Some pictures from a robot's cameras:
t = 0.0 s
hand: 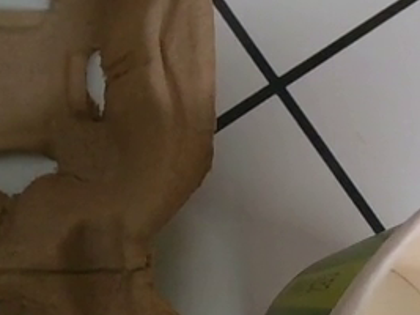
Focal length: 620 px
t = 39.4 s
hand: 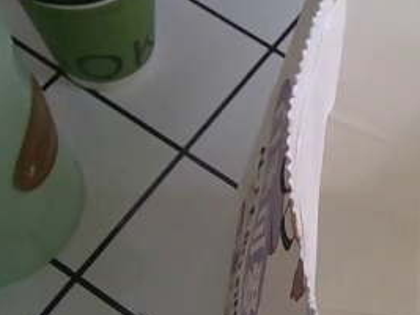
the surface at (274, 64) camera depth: 43.1 cm
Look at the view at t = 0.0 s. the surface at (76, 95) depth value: 19.4 cm
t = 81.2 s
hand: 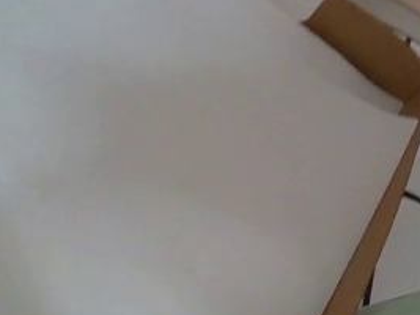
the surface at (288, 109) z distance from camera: 26.3 cm
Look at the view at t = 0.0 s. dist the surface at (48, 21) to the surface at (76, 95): 2.3 cm
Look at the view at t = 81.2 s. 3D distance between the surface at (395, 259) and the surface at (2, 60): 19.5 cm
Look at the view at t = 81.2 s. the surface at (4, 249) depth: 20.8 cm
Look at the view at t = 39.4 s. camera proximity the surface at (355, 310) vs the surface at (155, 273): The surface at (355, 310)
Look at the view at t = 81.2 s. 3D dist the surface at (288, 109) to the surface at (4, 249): 12.2 cm
